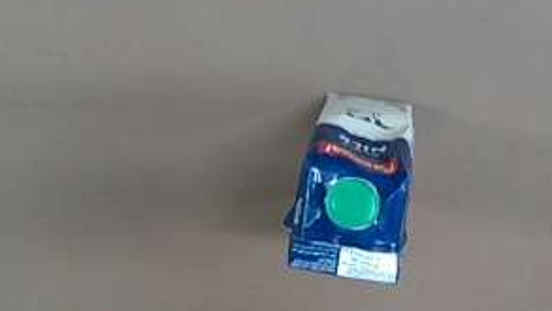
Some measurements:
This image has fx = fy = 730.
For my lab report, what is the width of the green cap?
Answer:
The width across the green cap works out to 34mm.
